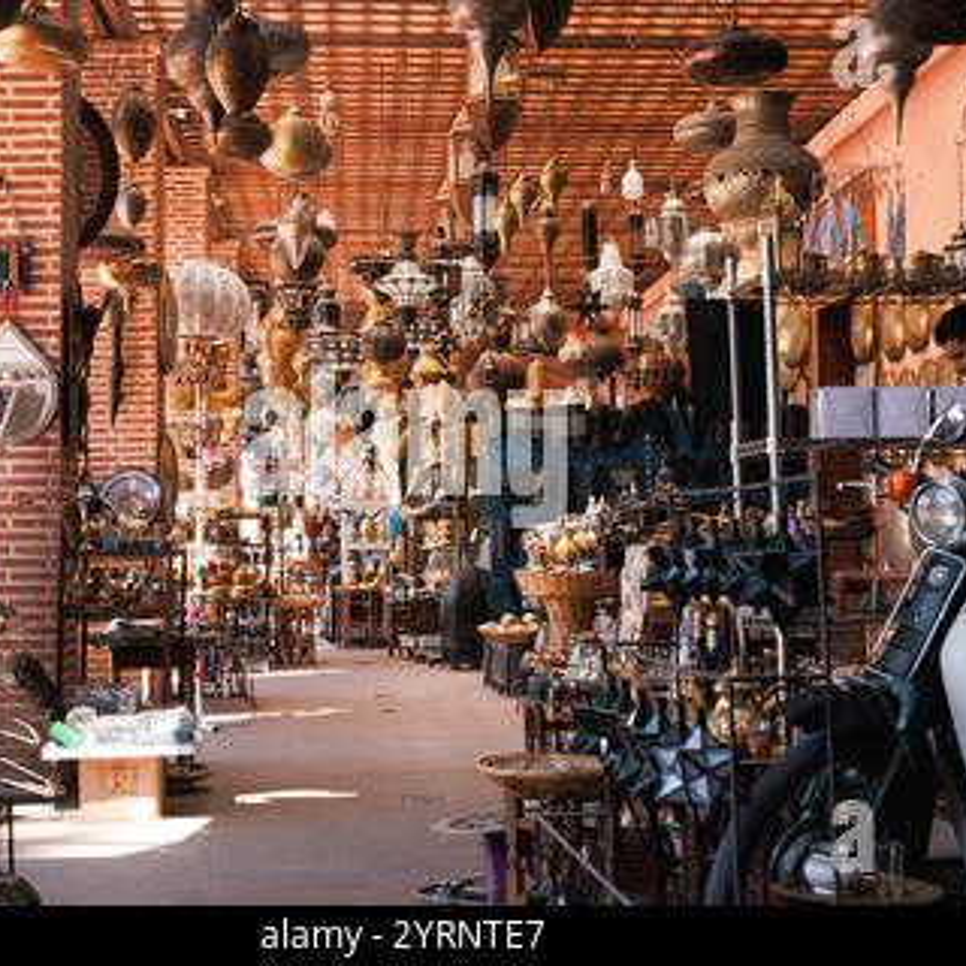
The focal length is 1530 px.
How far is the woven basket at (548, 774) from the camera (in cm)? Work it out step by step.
Endpoints: (479, 770), (603, 774)
True span ≈ 33.3 cm
Apparent span = sqrt((603 - 479)^2 + (774 - 770)^2) = 124 px
Depth = focal length * true span / apparent span = 1530 * 33.3 / 124 = 410.9 cm
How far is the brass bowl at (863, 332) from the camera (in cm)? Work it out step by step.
Endpoints: (862, 302), (862, 363)
True span ≈ 34.9 cm
Apparent span = 363 - 302 = 61 px
Depth = focal length * true span / apparent span = 1530 * 34.9 / 61 = 875.4 cm
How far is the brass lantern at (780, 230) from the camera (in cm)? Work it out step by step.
Endpoints: (785, 182), (774, 270)
True span ≈ 31.9 cm
Apparent span = sqrt((785 - 774)^2 + (270 - 182)^2) = 89 px
Depth = focal length * true span / apparent span = 1530 * 31.9 / 89 = 548.4 cm
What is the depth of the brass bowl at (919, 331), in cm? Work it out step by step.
Endpoints: (917, 302), (917, 353)
True span ≈ 28.1 cm
Apparent span = 353 - 302 = 51 px
Depth = focal length * true span / apparent span = 1530 * 28.1 / 51 = 843.0 cm
